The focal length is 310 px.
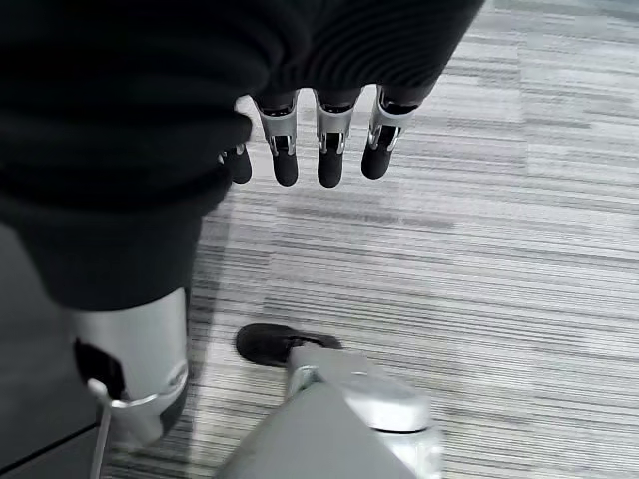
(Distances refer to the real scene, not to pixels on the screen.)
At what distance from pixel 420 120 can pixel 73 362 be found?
64.6 cm

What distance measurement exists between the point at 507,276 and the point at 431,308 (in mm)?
142

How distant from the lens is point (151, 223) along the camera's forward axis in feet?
0.201

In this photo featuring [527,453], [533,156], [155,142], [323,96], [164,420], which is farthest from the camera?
[533,156]

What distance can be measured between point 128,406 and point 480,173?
65.1cm

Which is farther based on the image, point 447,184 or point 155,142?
point 447,184

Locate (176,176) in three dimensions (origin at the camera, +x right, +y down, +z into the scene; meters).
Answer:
(-0.024, -0.015, 0.061)

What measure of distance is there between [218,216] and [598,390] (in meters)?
0.713

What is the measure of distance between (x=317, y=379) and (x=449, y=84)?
2.065 feet

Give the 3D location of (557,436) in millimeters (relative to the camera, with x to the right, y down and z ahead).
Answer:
(404, 290, 497)

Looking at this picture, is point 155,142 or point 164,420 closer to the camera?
point 155,142

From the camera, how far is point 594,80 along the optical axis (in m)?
0.602

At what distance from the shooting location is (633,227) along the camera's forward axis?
54.6 centimetres

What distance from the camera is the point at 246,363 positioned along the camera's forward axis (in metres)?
0.549

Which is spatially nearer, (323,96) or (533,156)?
(323,96)

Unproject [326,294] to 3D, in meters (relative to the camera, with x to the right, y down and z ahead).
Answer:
(0.042, 0.072, 0.560)

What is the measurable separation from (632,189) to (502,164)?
0.759ft

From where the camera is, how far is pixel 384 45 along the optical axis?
0.238 feet

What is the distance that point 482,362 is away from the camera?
20.61 inches

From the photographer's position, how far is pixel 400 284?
554 millimetres

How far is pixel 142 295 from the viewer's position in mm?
69

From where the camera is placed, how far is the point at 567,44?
620mm

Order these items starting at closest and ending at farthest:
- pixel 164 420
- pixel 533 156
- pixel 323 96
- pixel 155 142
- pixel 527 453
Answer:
pixel 155 142 < pixel 164 420 < pixel 323 96 < pixel 527 453 < pixel 533 156
